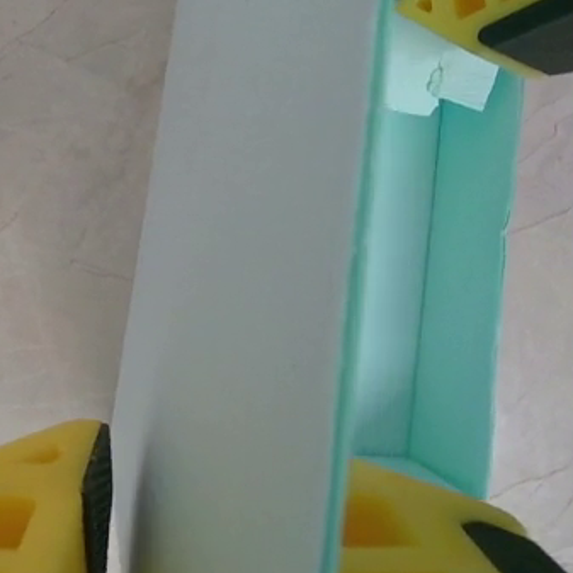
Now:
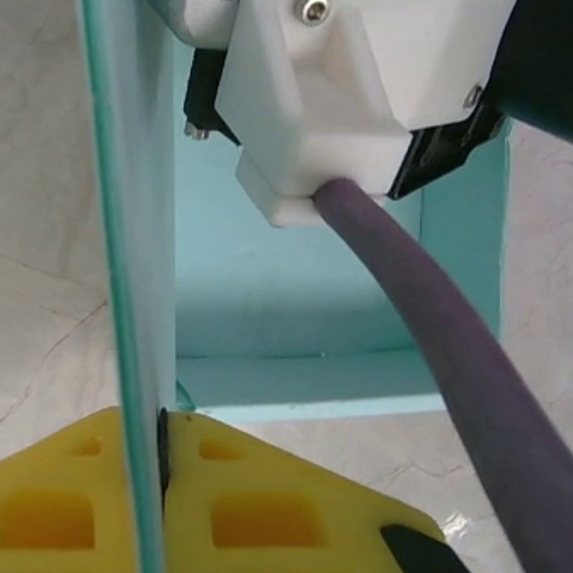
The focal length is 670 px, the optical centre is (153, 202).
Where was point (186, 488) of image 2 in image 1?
on the gripper
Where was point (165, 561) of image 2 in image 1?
on the gripper
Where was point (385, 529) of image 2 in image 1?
on the gripper
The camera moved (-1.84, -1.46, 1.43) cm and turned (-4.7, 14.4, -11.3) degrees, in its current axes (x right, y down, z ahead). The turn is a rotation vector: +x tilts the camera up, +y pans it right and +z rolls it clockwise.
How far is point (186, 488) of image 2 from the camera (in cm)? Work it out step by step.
Same point in image 1: it moves with the camera, so can't triangulate
Estimated depth: about 6.9 cm
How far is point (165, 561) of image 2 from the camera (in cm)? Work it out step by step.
Same point in image 1: it moves with the camera, so can't triangulate
Estimated depth: about 5.8 cm
